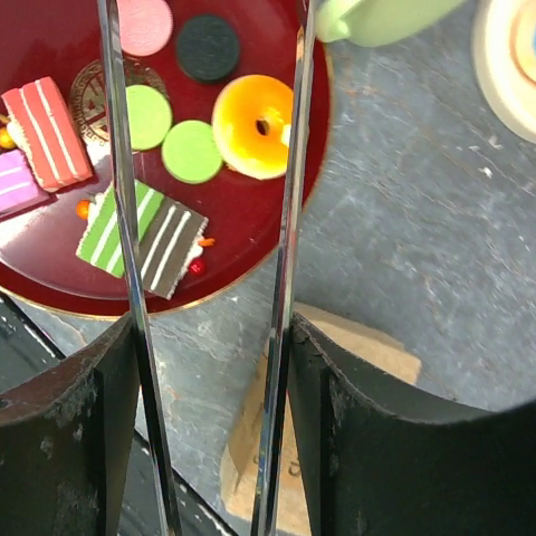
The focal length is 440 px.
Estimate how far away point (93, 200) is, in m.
0.294
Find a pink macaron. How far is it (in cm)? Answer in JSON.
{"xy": [146, 19], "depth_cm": 30.3}
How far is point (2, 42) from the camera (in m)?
0.300
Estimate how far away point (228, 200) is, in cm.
32.9
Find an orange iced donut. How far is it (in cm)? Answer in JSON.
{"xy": [254, 106], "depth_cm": 29.4}
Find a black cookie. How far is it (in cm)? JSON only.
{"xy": [209, 44], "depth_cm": 30.5}
